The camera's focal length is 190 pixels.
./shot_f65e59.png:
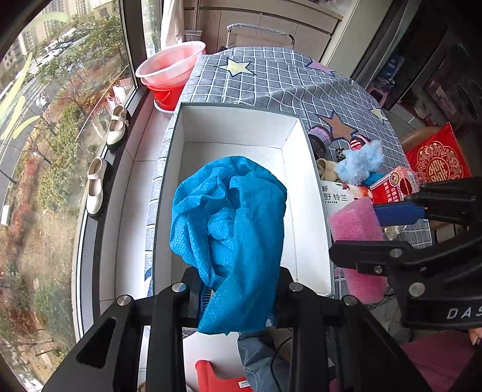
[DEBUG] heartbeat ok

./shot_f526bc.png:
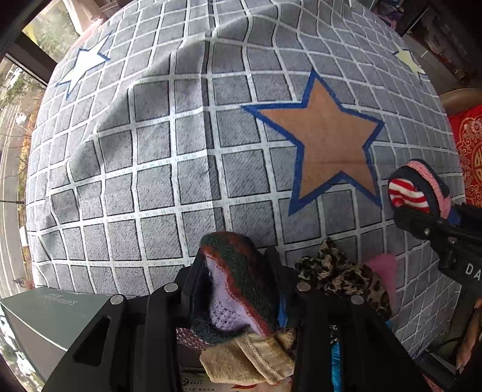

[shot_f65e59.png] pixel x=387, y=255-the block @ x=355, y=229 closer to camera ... pixel x=387, y=255
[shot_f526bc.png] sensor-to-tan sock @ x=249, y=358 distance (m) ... 0.100
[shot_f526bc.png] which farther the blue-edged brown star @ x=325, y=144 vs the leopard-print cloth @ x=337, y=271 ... blue-edged brown star
